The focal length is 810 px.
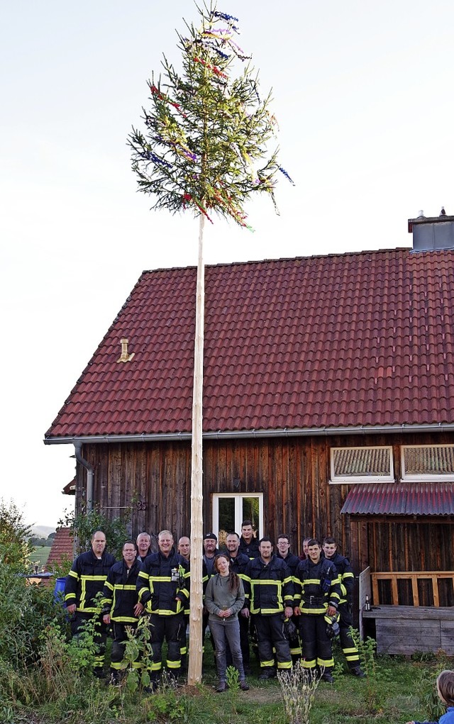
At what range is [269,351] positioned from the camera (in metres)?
15.1

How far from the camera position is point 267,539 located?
35.0 feet

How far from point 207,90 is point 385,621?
7764 mm

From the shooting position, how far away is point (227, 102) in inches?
435

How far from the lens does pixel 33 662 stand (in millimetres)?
9508

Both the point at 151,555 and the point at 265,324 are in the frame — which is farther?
the point at 265,324

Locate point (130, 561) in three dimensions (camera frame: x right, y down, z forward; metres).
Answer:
(-1.24, 2.56, 10.45)

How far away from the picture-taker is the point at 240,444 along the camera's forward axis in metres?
14.0

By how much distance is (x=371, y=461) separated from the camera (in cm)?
1332

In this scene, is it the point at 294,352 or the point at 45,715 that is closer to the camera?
the point at 45,715

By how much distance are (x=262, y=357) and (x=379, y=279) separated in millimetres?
3113

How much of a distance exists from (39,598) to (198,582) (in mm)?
2140

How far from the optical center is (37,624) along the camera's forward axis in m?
10.1

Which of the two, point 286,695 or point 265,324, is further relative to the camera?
point 265,324

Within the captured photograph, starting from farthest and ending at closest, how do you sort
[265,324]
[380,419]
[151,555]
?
[265,324] > [380,419] > [151,555]

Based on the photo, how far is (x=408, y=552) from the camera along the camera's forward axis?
13055 millimetres

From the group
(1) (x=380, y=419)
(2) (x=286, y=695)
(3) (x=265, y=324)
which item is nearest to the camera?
(2) (x=286, y=695)

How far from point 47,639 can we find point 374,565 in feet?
18.9

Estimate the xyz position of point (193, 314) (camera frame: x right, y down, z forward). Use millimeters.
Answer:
(-689, -972, 16672)

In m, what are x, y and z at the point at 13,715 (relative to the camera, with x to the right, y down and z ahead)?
(-2.16, 3.59, 8.27)

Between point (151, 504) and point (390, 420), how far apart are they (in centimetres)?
447

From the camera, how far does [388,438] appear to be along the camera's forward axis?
13273mm

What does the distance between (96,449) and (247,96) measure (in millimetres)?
6920
